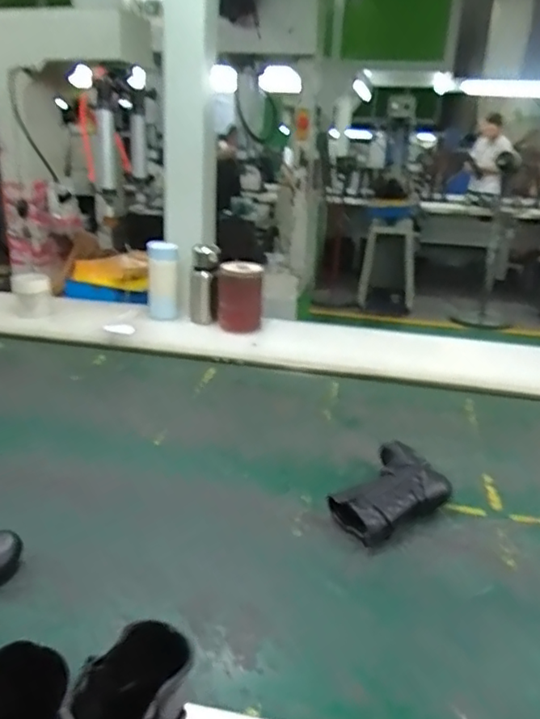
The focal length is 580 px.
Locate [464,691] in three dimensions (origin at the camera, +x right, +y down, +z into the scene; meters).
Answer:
(0.186, 0.317, 0.553)

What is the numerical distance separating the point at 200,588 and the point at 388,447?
0.345 meters

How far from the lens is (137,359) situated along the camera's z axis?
1.321 meters

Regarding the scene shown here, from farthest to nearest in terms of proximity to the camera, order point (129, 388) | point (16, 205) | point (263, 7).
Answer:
point (263, 7)
point (16, 205)
point (129, 388)

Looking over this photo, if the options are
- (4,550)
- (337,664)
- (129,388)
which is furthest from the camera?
(129,388)

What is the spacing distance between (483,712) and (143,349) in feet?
3.437

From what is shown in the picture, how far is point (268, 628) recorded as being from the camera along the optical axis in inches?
24.64

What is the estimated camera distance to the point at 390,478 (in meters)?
0.817

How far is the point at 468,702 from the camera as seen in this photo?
1.776 ft

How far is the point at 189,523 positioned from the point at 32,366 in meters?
0.734

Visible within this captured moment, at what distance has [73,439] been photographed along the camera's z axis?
969mm

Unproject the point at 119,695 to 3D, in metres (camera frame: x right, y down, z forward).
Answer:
(-0.081, 0.181, 0.312)

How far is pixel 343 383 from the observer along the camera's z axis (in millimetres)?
1230

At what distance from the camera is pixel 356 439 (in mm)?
1023

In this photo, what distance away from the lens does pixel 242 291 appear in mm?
1401

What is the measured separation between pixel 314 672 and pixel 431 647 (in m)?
0.125

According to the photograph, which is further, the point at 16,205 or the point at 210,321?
the point at 16,205

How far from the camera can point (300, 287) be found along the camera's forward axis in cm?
226.5

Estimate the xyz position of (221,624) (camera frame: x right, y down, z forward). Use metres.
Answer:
(-0.053, 0.292, 0.638)

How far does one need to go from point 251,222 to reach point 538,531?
158.0cm

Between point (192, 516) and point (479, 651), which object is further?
point (192, 516)

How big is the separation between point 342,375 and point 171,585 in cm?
64.9
